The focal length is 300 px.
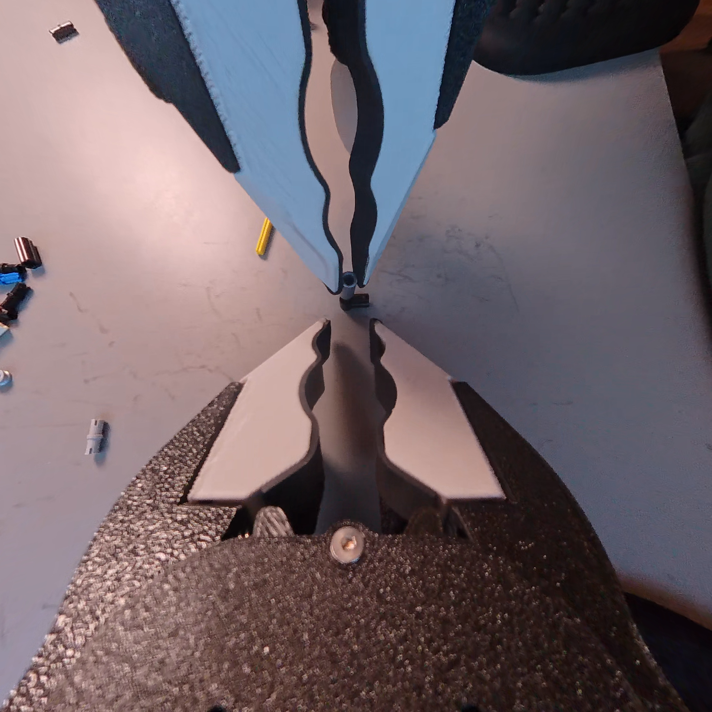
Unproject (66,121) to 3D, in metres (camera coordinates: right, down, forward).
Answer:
(-0.186, -0.150, 0.191)

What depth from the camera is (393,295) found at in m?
0.167

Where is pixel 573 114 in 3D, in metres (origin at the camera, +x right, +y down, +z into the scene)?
(0.150, -0.167, 0.206)

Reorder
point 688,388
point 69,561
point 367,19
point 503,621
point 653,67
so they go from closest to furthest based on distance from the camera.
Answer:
point 503,621 < point 367,19 < point 69,561 < point 688,388 < point 653,67

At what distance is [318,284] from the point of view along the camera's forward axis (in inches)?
6.61

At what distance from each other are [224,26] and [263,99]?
1.3cm

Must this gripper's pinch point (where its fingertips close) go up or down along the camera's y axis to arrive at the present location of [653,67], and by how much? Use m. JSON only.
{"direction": "up", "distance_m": 0.198}

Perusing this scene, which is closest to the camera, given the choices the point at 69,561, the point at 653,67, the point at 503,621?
the point at 503,621

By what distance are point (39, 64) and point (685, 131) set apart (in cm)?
44.9

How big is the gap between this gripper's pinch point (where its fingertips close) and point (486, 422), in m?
0.086

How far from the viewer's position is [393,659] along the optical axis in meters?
0.040

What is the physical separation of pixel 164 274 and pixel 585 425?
23.7 centimetres

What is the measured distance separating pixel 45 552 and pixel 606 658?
19.6 centimetres

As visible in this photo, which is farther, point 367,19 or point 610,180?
point 610,180

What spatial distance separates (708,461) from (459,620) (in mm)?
190

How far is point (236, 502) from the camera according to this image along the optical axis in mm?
63

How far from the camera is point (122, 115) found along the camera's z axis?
0.637 feet

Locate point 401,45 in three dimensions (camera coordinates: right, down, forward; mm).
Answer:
(11, -77, 74)

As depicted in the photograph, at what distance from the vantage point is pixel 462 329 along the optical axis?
6.42 inches

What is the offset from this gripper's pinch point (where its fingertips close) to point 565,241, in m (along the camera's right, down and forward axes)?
(0.126, -0.054, 0.027)

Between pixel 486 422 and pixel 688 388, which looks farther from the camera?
pixel 688 388

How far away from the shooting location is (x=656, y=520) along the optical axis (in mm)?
140

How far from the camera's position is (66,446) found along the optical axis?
0.463 feet

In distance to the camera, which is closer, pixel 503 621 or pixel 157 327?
pixel 503 621

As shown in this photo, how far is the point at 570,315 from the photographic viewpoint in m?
0.167

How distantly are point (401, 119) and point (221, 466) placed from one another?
0.347ft

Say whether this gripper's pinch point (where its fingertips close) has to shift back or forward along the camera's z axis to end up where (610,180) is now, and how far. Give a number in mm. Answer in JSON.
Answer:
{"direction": "forward", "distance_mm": 39}
